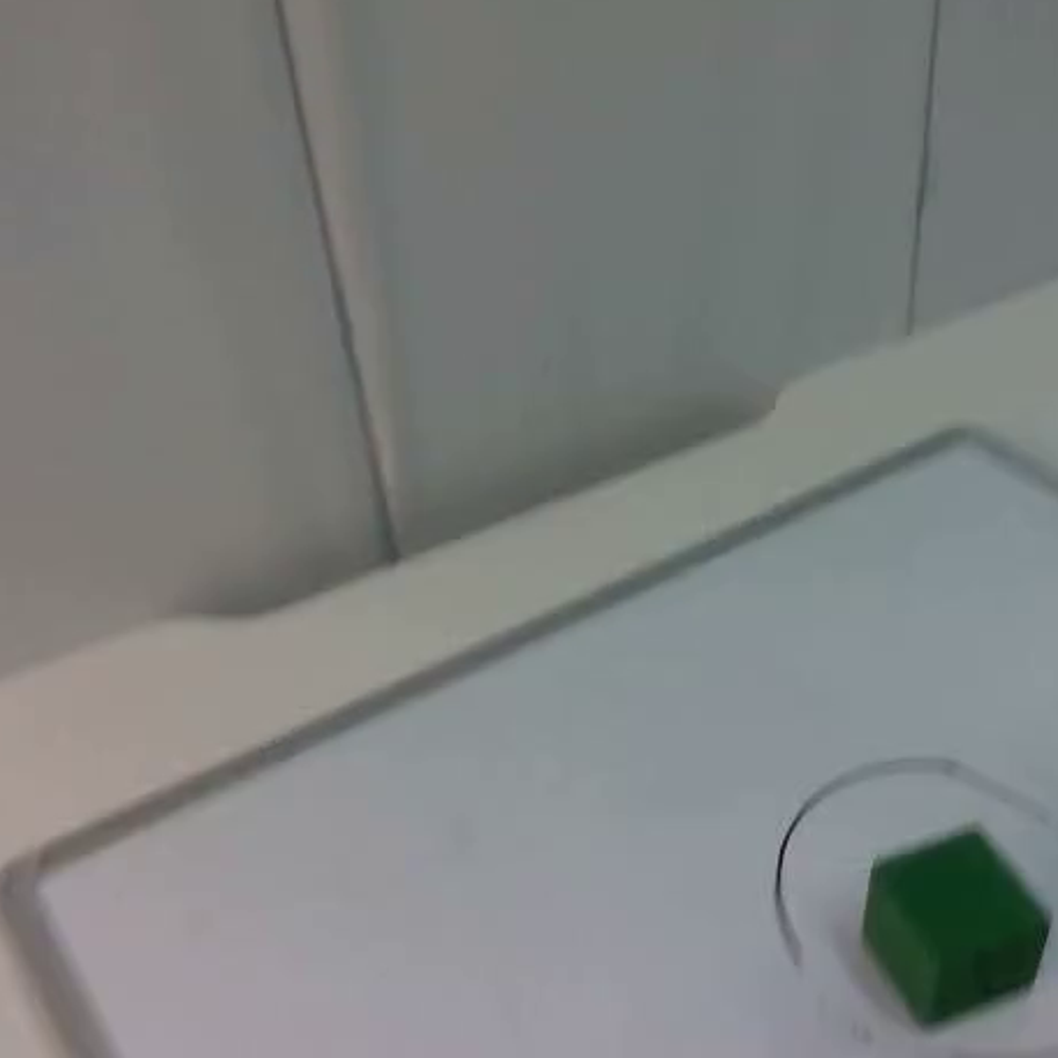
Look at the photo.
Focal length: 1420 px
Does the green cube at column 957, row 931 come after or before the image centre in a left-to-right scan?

after

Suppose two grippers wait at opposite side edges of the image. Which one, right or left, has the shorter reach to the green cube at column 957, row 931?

right

